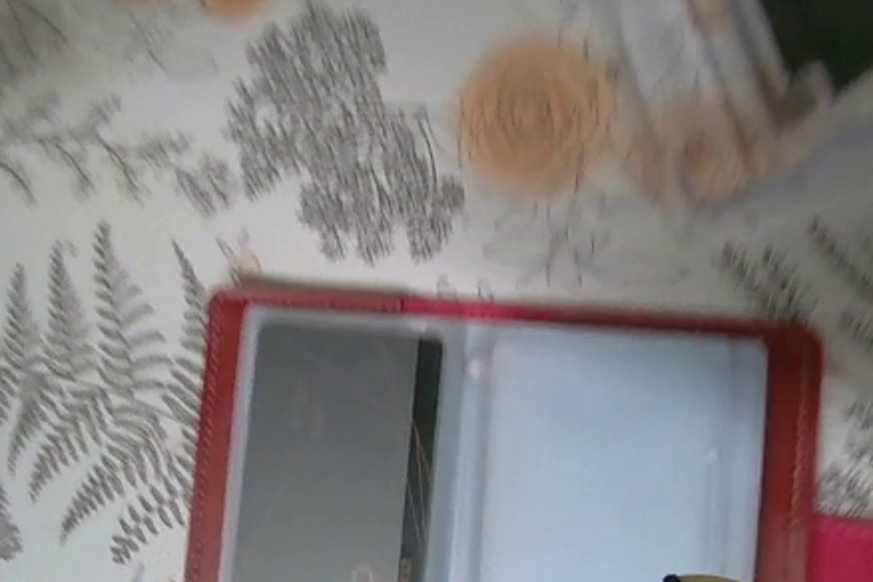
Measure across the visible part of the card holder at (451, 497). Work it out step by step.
Real span ≈ 15.8 cm
Edges: (193, 498), (799, 548)
Span in pixels = sqrt((799 - 193)^2 + (548 - 498)^2) = 608 px
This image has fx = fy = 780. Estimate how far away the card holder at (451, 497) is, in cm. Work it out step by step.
Depth = focal length * real span / span in pixels = 780 * 15.8 / 608 = 20.3 cm
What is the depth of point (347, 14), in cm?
22.0
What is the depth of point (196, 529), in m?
0.224
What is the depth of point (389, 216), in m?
0.212
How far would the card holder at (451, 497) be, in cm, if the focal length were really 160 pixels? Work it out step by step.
Depth = focal length * real span / span in pixels = 160 * 15.8 / 608 = 4.2 cm
